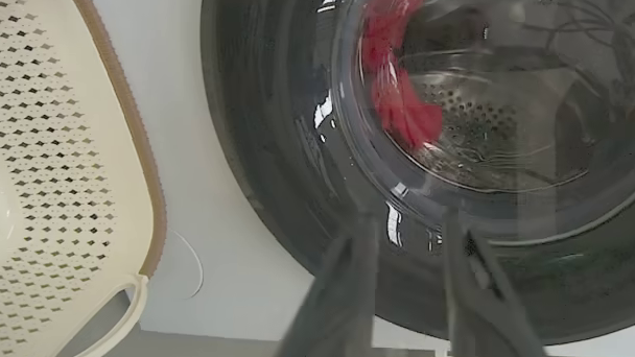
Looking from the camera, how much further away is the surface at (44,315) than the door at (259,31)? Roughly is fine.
0.07 metres
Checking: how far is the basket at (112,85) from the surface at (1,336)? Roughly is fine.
0.20 metres
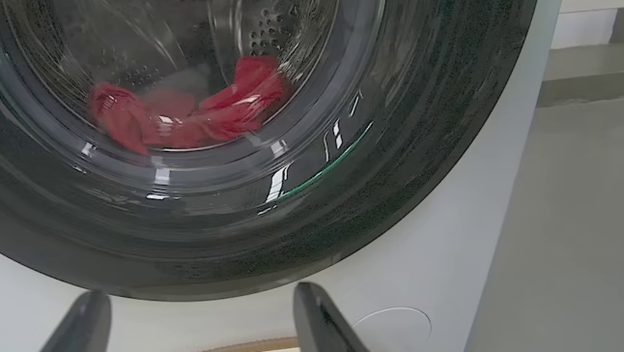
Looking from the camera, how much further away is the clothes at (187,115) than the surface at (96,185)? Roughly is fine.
0.07 metres
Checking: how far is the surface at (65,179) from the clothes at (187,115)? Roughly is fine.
0.13 metres
